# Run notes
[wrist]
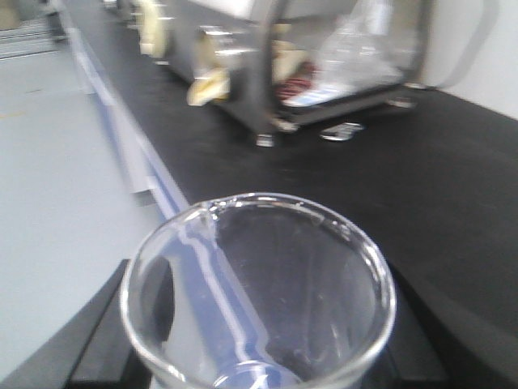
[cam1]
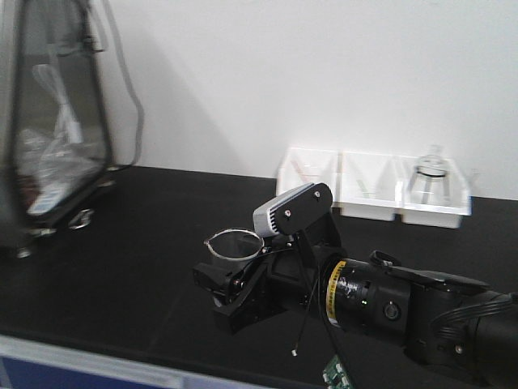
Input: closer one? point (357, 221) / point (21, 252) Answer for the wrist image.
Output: point (357, 221)
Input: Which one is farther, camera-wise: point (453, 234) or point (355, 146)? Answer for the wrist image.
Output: point (355, 146)
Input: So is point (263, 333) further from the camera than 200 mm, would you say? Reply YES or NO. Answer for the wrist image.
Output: NO
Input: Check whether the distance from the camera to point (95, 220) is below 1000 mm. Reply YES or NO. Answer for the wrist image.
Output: NO
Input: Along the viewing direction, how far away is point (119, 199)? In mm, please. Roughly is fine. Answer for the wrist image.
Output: 1989
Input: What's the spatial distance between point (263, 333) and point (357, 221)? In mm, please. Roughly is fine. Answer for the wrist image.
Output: 505
